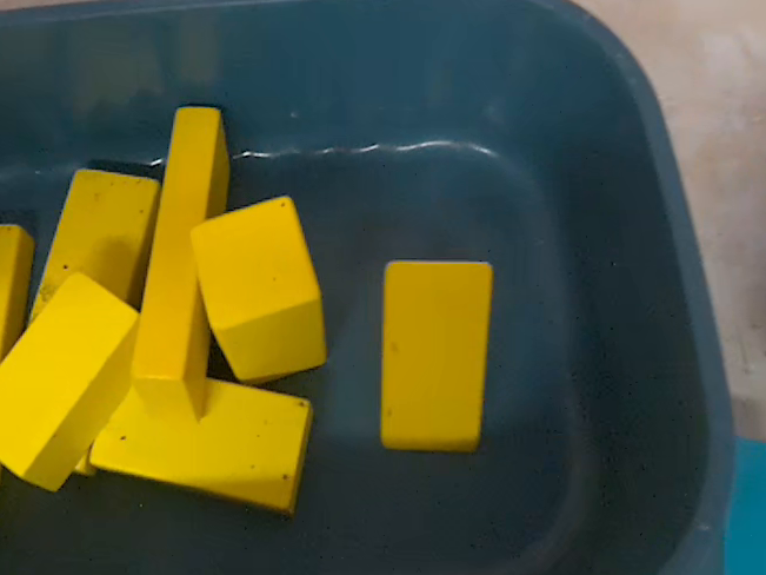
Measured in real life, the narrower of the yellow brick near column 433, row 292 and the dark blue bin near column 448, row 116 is the yellow brick.
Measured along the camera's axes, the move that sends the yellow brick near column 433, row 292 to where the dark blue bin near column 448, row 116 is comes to 0.5 in right, 2.1 in up and 1.7 in forward.
